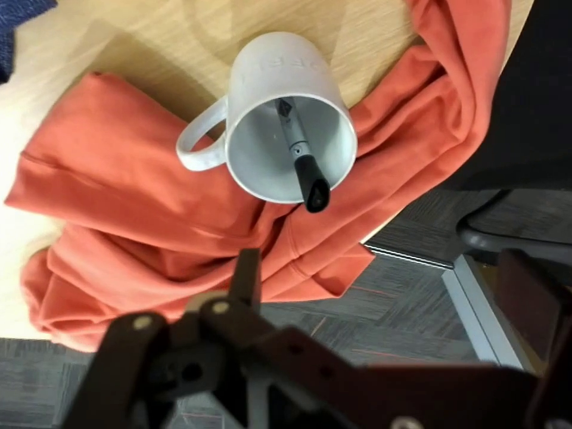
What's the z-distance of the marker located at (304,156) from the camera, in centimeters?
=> 31.9 centimeters.
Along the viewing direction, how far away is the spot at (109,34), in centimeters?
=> 34.9 centimeters.
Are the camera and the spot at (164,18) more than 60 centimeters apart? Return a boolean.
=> False
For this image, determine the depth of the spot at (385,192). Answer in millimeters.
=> 417 millimeters.
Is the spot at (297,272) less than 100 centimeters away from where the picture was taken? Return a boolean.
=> True
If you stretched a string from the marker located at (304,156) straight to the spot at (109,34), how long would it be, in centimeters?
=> 18.4 centimeters.
